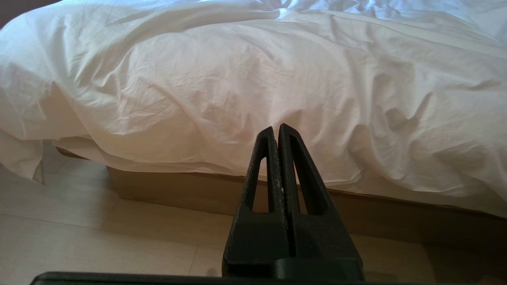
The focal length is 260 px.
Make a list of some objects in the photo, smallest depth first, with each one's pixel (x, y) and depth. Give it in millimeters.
- white duvet: [412, 94]; 512 mm
- wooden bed: [449, 227]; 818 mm

